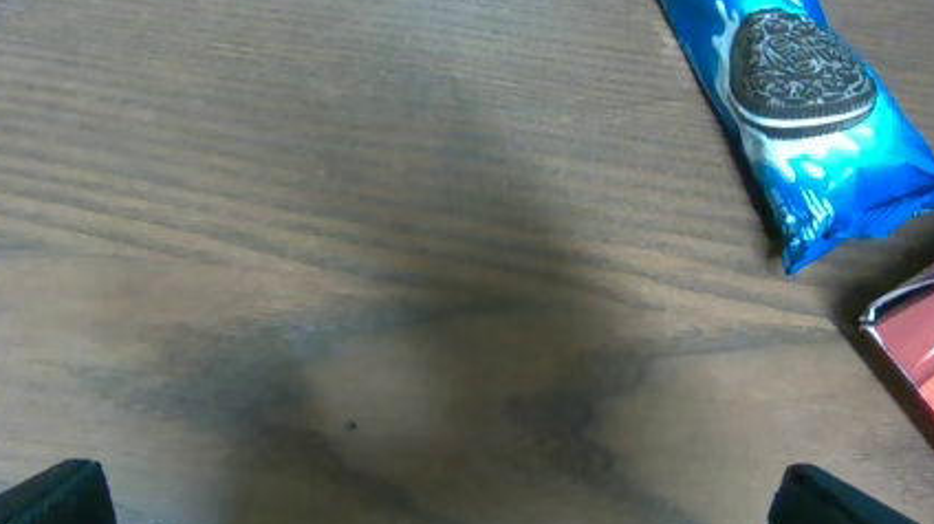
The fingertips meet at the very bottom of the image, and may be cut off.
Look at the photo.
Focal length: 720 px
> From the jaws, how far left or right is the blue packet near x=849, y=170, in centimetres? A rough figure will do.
12 to the right
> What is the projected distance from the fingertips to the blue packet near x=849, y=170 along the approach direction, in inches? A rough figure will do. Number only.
5
